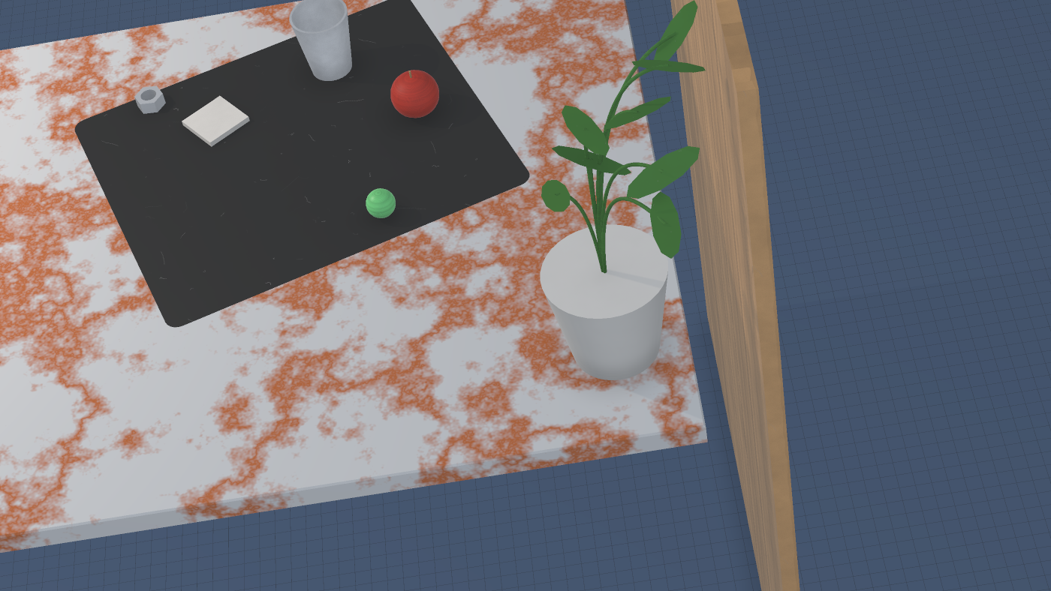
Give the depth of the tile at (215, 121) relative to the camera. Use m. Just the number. 2.9
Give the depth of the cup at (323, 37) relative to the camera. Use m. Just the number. 2.8
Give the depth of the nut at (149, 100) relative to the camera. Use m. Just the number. 2.9
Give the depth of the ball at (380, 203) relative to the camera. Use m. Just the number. 2.7
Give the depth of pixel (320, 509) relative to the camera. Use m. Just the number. 3.4
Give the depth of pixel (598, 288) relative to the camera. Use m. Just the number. 2.4
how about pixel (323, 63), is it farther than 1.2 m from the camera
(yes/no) Yes
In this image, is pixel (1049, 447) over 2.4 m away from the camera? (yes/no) Yes
